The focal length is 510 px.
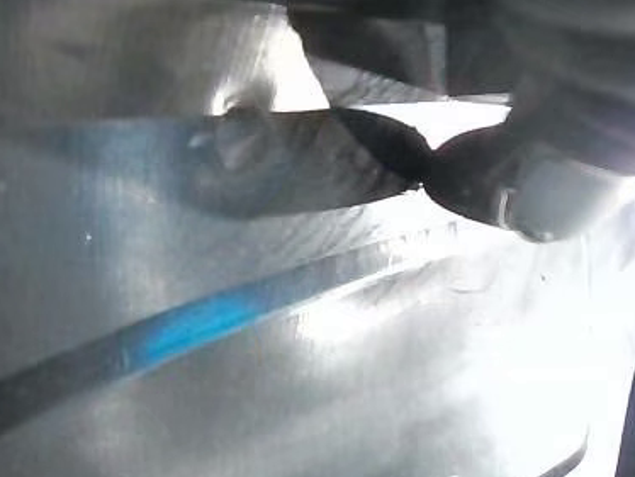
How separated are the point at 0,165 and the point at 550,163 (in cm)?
8.1

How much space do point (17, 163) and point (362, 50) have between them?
61mm

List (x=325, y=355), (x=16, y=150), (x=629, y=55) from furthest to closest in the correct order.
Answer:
(x=325, y=355), (x=16, y=150), (x=629, y=55)

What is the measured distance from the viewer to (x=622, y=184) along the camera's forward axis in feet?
0.24

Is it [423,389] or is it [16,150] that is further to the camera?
[423,389]

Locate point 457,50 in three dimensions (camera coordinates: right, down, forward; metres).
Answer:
(0.026, -0.034, 0.093)

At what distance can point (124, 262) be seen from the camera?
8.7 centimetres

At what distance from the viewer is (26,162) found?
0.08 metres

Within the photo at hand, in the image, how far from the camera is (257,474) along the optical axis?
4.30 inches

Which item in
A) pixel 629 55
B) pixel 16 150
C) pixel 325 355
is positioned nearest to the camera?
pixel 629 55

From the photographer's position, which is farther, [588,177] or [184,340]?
[184,340]

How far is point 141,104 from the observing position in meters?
0.08

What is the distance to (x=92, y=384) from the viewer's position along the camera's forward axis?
8.8 centimetres

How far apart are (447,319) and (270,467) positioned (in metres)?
0.05

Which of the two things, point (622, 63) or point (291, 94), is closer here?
point (622, 63)

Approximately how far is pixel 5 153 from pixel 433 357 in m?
0.10

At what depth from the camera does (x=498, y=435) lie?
0.15 meters

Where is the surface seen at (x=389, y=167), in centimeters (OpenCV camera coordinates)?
(1.4, -1.4, 10.1)

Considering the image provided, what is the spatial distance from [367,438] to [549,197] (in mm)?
74

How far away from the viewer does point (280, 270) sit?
98 mm

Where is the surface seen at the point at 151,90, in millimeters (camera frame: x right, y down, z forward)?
(-27, -24, 81)

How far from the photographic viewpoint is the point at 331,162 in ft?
0.32

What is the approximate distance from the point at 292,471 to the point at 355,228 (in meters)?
0.06
